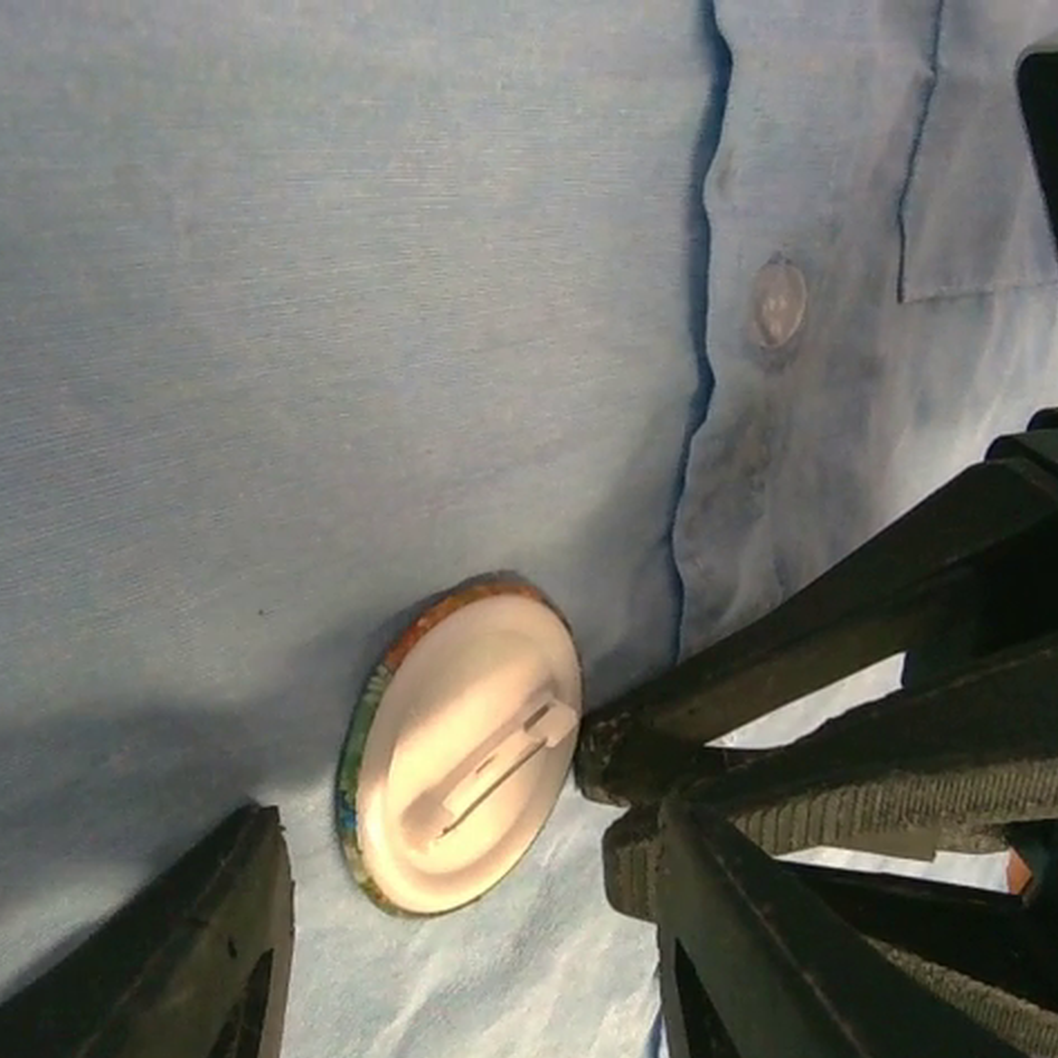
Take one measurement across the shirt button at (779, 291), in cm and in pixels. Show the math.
Real size: about 1.4 cm
Opposite edges: (779, 258), (779, 347)
Apparent size = 347 - 258 = 89 px
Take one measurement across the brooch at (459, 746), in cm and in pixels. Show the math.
Real size: about 4.3 cm
Opposite edges: (382, 901), (538, 589)
Apparent size = sqrt((538 - 382)^2 + (901 - 589)^2) = 349 px
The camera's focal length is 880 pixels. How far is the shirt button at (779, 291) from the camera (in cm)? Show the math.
Distance from the camera = focal length * real size / apparent size = 880 * 1.4 / 89 = 13.8 cm
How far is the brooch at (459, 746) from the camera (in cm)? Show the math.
Distance from the camera = focal length * real size / apparent size = 880 * 4.3 / 349 = 10.8 cm
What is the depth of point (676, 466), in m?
0.13
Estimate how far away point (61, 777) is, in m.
0.08
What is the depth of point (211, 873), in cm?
7.5
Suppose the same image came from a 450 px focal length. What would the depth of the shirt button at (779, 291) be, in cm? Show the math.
Distance from the camera = focal length * real size / apparent size = 450 * 1.4 / 89 = 7.1 cm
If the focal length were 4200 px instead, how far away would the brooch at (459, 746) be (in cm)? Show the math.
Distance from the camera = focal length * real size / apparent size = 4200 * 4.3 / 349 = 51.7 cm
